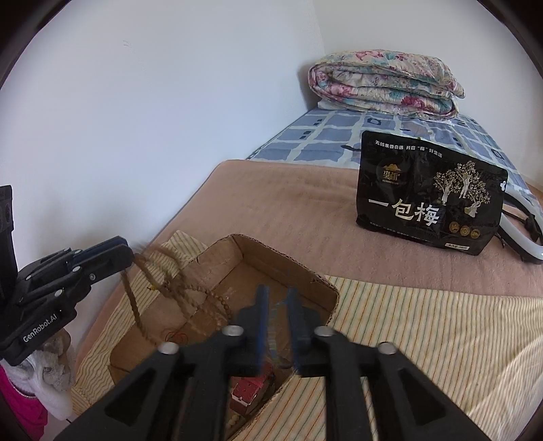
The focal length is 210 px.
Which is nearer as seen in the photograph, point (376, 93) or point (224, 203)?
point (224, 203)

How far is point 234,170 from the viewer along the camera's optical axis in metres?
0.515

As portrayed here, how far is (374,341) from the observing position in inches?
7.71

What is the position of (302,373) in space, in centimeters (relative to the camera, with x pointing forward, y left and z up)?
(6.6, -1.1, -5.2)

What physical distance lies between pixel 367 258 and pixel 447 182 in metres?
0.162

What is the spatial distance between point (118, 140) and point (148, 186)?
12.5cm

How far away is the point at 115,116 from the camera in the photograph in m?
0.268

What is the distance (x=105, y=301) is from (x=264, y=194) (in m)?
0.432

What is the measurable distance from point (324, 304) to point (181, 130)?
47.1 centimetres

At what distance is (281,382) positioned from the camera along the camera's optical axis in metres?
0.185

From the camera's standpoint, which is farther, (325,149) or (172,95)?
(325,149)

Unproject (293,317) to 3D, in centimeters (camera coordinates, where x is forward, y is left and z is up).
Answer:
(8.8, -0.9, -3.6)

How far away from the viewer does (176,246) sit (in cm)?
36.8

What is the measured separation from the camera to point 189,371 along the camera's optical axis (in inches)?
2.39

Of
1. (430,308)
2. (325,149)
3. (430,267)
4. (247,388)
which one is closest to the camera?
(247,388)

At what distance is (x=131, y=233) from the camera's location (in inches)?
14.84

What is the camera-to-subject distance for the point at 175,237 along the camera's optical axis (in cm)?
38.7

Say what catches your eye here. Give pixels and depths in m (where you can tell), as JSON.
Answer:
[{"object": "black snack bag", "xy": [428, 204], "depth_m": 0.230}, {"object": "blurred brown bead necklace", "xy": [190, 290]}, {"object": "blurred bluish strand", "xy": [273, 336]}, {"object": "small red case", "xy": [251, 387], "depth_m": 0.146}, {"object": "open cardboard box", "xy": [272, 253], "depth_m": 0.240}]
